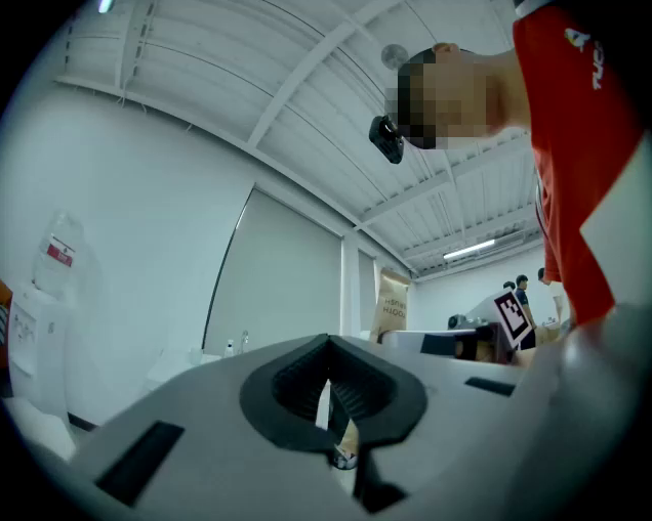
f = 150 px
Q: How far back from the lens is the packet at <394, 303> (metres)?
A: Somewhere near 0.173 m.
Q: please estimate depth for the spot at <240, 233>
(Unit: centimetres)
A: Approximately 137.4 cm.
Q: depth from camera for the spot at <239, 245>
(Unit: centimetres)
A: Around 134.3 cm.
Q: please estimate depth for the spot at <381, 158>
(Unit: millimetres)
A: About 1596 mm.
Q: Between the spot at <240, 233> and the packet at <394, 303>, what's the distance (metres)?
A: roughly 1.538 m
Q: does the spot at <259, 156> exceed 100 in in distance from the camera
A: no
